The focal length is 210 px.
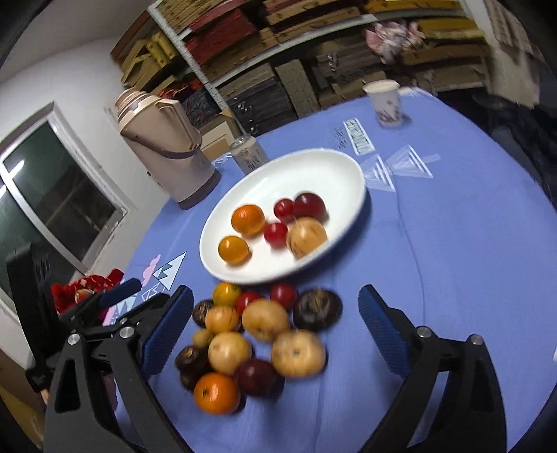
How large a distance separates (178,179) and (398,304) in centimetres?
53.8

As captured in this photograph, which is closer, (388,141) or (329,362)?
(329,362)

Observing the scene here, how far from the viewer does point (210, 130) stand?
1340mm

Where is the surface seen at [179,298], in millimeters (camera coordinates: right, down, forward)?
(-49, 35, 97)

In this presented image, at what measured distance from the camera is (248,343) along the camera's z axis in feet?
0.62

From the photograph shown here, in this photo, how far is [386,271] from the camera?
0.18 meters

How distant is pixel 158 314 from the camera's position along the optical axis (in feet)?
0.27

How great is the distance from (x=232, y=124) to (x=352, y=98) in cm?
80.4

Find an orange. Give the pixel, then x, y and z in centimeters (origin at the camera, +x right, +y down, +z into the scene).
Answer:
[217,392], at (-5.1, 14.3, 14.2)

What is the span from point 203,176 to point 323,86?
1439mm

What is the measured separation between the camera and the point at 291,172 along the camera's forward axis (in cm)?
37.1

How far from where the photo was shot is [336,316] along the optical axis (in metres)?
0.17

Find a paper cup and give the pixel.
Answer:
(385, 103)

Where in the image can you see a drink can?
(249, 153)

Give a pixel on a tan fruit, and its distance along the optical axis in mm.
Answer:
(306, 237), 211 mm

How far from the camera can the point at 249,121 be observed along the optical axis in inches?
53.43

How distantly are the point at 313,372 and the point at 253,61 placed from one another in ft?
4.74

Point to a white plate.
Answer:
[313, 171]

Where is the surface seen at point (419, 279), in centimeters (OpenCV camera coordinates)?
(13.2, 4.6, 15.9)

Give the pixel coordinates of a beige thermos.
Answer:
[167, 146]

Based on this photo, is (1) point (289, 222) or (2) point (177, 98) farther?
(2) point (177, 98)

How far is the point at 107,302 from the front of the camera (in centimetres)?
17.1

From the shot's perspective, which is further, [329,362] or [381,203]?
[381,203]
